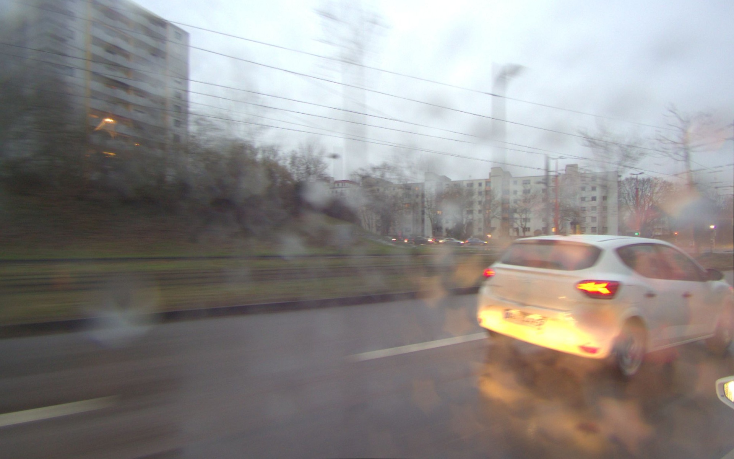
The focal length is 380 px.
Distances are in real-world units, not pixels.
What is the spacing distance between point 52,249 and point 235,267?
18340 mm

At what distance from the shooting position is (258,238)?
109 feet

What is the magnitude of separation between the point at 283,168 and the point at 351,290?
1739 inches

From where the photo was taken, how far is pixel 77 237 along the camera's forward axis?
2605cm

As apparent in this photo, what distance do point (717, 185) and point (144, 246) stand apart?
124ft

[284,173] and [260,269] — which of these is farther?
[284,173]

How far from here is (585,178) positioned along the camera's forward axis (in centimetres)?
1472

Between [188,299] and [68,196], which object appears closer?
[188,299]

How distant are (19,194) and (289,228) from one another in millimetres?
20714

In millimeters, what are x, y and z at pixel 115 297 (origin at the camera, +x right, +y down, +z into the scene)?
(-4882, 1192, 7230)

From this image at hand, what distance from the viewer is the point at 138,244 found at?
27242 millimetres

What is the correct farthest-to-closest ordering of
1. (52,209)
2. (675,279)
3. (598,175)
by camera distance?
(52,209) > (598,175) > (675,279)

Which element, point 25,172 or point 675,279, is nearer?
point 675,279

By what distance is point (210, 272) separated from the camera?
39.7ft

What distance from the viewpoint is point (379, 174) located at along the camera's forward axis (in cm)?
3890

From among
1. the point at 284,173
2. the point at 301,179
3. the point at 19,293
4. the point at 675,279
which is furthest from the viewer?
the point at 284,173

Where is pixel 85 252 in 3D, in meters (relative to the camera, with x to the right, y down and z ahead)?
(-18.34, 1.25, 24.32)

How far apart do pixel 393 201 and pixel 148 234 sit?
36322mm

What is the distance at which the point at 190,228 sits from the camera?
97.4 ft

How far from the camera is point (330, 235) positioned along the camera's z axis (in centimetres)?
3871

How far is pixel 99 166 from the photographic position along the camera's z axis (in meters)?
31.4

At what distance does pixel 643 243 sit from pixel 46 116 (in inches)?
783

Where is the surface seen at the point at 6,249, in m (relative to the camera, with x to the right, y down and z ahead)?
(-21.90, 1.00, 22.68)
